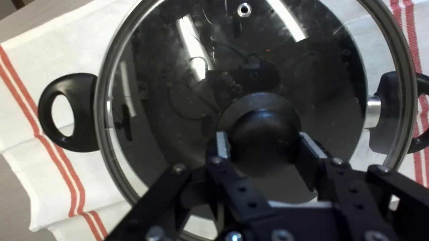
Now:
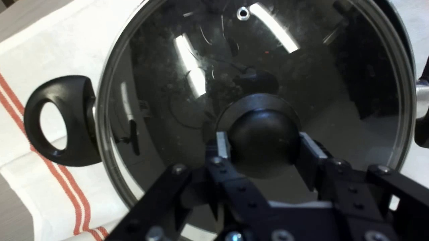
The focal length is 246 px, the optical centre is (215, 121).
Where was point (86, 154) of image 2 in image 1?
[90, 141]
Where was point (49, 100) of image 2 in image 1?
[61, 93]
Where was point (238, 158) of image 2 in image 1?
moved
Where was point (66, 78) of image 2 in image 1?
[77, 75]
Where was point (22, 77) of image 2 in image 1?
[31, 69]
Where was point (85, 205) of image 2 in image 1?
[81, 190]
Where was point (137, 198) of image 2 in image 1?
[132, 182]
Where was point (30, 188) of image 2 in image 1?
[30, 171]
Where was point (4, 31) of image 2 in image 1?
[18, 27]
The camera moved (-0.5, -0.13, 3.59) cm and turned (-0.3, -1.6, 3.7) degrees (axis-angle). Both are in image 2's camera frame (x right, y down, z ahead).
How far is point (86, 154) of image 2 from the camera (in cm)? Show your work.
Same point in image 1: (90, 141)
Lens distortion: small
With the camera's turn undone = (90, 141) rotated by (0.3, 1.6, -3.7) degrees = (100, 147)
Parallax in x = 100 − 86 = 14 px
Pixels from centre = 100 − 215 = -115 px
Depth = (focal length × move right − pixels from centre × move ahead) / parallax = (246 × (-0.5) − (-115) × 3.59) / 14 = (-123 − (-412.85)) / 14 = 289.85 / 14 = 20.7 cm
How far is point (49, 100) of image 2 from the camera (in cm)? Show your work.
Same point in image 1: (61, 93)
Lens distortion: small
With the camera's turn undone = (61, 93) rotated by (0.3, 1.6, -3.7) degrees = (69, 102)
Parallax in x = 69 − 49 = 20 px
Pixels from centre = 69 − 215 = -146 px
Depth = (focal length × move right − pixels from centre × move ahead) / parallax = (246 × (-0.5) − (-146) × 3.59) / 20 = (-123 − (-524.14)) / 20 = 401.14 / 20 = 20.1 cm
